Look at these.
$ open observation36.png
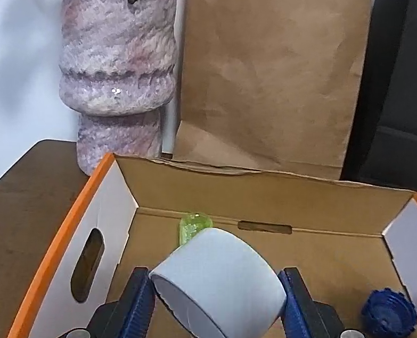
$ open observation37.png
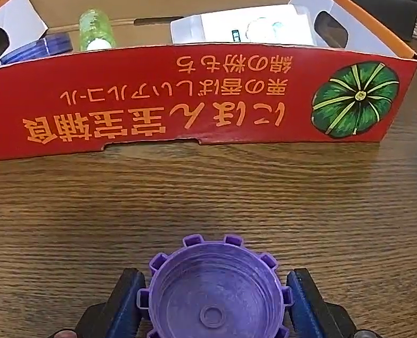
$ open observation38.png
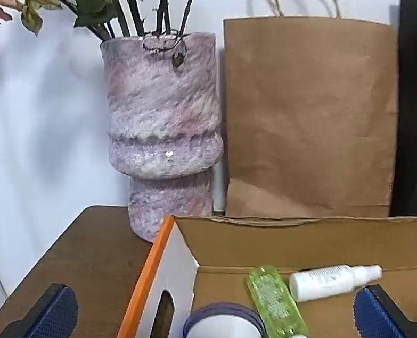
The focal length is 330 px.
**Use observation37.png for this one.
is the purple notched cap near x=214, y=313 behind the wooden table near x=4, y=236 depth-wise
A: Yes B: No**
B

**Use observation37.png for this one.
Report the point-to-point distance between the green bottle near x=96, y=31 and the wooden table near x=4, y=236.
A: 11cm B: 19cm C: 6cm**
B

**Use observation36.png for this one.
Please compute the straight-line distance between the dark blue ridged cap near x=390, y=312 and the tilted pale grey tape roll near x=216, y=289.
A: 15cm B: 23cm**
B

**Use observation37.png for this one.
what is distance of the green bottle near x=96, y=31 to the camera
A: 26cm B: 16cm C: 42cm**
A

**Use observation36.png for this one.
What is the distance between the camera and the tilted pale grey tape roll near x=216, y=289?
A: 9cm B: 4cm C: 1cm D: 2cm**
A

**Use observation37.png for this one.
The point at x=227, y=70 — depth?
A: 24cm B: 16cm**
B

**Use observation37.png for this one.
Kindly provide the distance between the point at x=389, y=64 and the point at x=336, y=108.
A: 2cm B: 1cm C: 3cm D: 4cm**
D

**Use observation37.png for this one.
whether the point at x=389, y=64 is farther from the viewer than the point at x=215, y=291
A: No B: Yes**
B

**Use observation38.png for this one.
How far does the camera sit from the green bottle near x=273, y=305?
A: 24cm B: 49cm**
A

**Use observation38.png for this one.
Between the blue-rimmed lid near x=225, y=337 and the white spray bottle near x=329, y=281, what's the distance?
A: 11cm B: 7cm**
A

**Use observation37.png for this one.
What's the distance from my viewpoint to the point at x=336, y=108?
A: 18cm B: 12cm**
A

